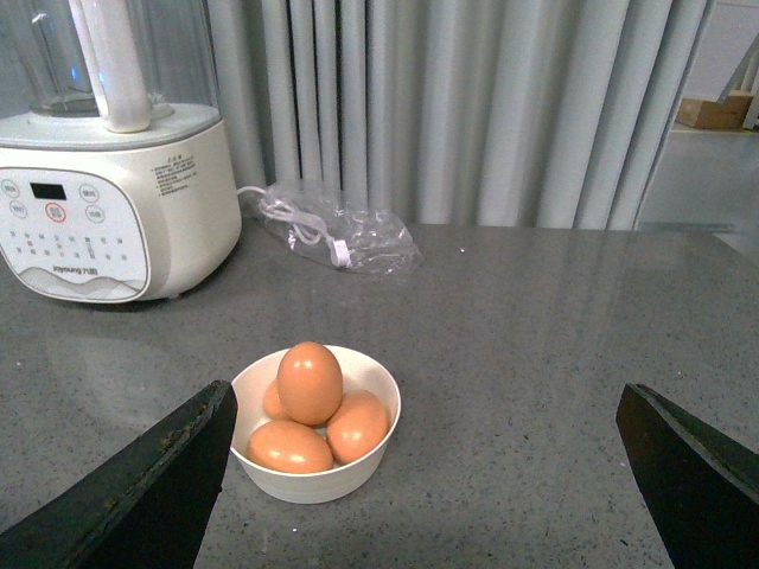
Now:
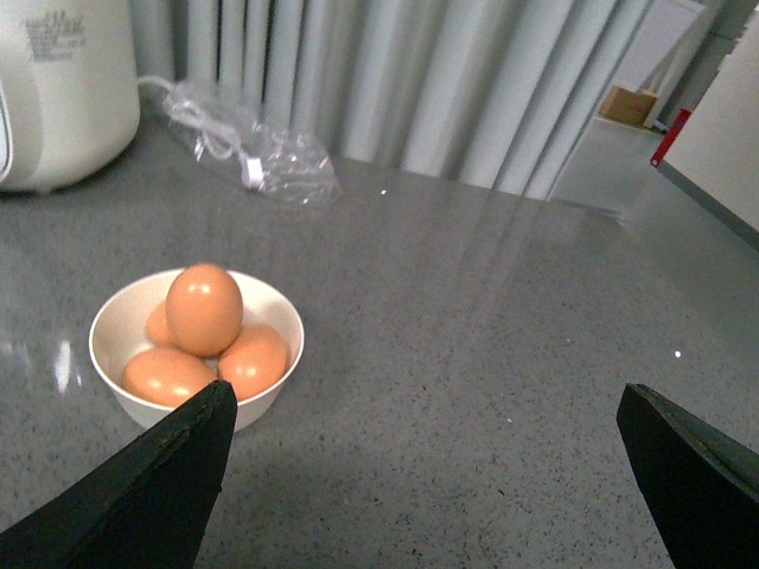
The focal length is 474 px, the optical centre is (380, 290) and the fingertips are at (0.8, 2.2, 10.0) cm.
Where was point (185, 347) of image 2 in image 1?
[297, 418]
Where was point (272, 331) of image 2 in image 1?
[371, 396]
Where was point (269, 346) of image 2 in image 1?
[370, 410]
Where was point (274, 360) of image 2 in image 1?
[375, 423]
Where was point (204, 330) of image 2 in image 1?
[311, 401]
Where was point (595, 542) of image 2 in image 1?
out of view
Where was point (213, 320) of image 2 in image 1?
[318, 391]
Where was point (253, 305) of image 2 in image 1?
[351, 373]
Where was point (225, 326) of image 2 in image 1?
[329, 395]
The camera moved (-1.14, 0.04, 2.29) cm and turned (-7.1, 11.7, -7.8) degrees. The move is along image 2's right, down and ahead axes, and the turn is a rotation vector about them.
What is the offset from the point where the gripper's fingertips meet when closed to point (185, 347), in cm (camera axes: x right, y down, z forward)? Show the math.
Same point in image 1: (297, 418)
Lens distortion: small
Corrected for the turn = (297, 418) rotated by (7.1, -11.7, 7.8) degrees = (182, 343)
Shift in y = 343 - 347 = -4 px, too small to triangulate
Estimated depth ~ 27.0 cm
Right of the camera = (x - centre x) * depth / focal length = (185 - 380) * 27.0 / 474 = -11.1 cm
Down from the camera = (y - centre y) * depth / focal length = (347 - 290) * 27.0 / 474 = 3.2 cm
From the fingertips = (right, down, depth) - fingertips = (-11.1, 3.2, 27.0) - (0.8, 2.2, 10.0) = (-11.9, 1.0, 17.0) cm
Between the fingers? no
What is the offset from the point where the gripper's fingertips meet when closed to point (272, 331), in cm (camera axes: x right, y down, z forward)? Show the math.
Same point in image 1: (371, 396)
Lens distortion: small
Corrected for the turn = (371, 396) rotated by (7.1, -11.7, 7.8) degrees = (263, 329)
Shift in x = 263 - 272 = -9 px, too small to triangulate
Estimated depth ~ 30.1 cm
Right of the camera = (x - centre x) * depth / focal length = (272 - 380) * 30.1 / 474 = -6.9 cm
Down from the camera = (y - centre y) * depth / focal length = (331 - 290) * 30.1 / 474 = 2.6 cm
From the fingertips = (right, down, depth) - fingertips = (-6.9, 2.6, 30.1) - (0.8, 2.2, 10.0) = (-7.7, 0.4, 20.1) cm
Between the fingers? no
